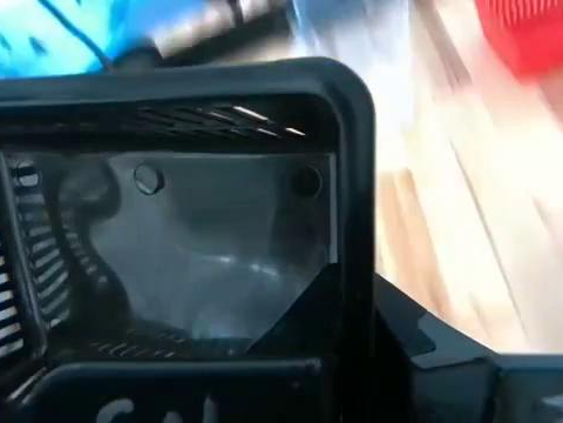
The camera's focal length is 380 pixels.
### need distance the spot at 460,302 to the spot at 38,240
(a) 57.1 centimeters
(b) 241.1 centimeters
(c) 117.4 centimeters
(d) 27.8 centimeters
d

### need distance the spot at 158,249 to the spot at 469,66
(a) 73.2 centimeters
(b) 38.3 centimeters
(c) 20.1 centimeters
b

### need distance the spot at 554,120 to the spot at 25,295
(a) 146.4 centimeters
(b) 77.7 centimeters
(c) 41.2 centimeters
c

### What's the range from the camera to the spot at 38,240?
(a) 18.2 centimeters
(b) 8.8 centimeters
a

### Is the spot at 469,66 more remote from the camera than the spot at 25,295?
(a) Yes
(b) No
a

